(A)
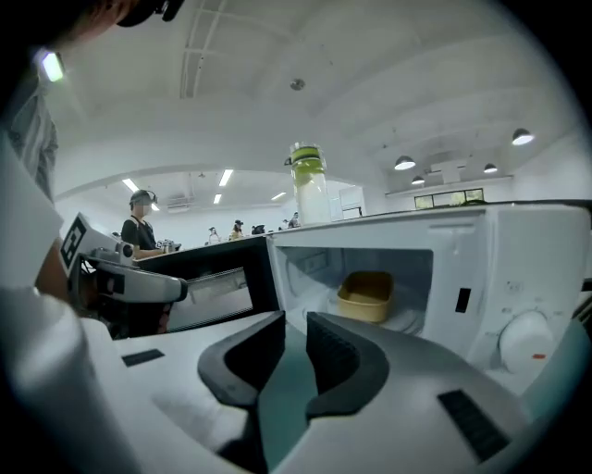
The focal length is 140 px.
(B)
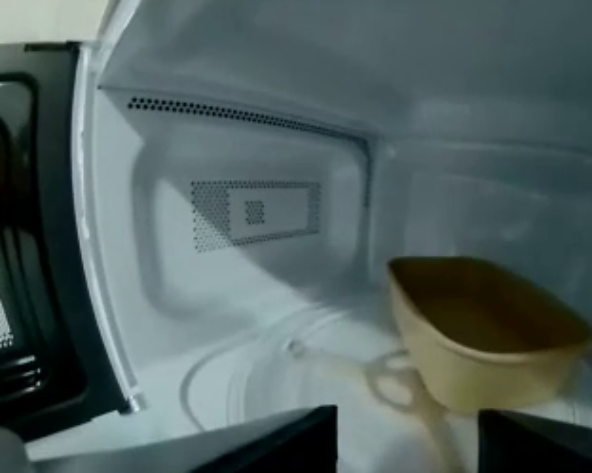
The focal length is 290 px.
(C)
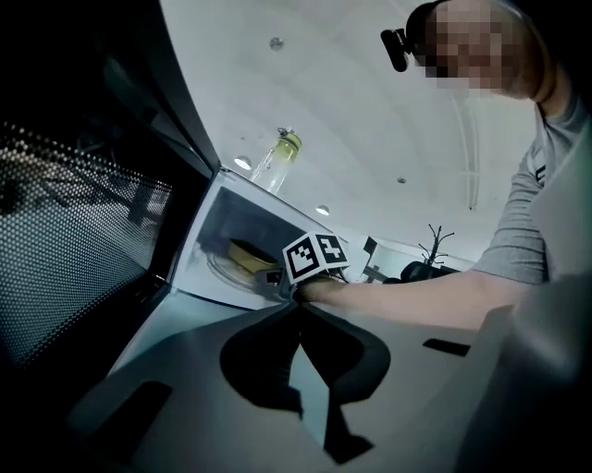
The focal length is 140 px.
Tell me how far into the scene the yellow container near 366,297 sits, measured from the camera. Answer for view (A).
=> Around 0.3 m.
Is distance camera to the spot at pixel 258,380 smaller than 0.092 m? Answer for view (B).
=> No.
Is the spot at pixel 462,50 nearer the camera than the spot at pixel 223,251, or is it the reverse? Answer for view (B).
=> That's the spot at pixel 462,50.
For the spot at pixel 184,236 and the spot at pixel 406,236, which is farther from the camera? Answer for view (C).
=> The spot at pixel 406,236, it's more distant.
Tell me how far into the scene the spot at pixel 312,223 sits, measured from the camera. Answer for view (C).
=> That's 0.3 m.
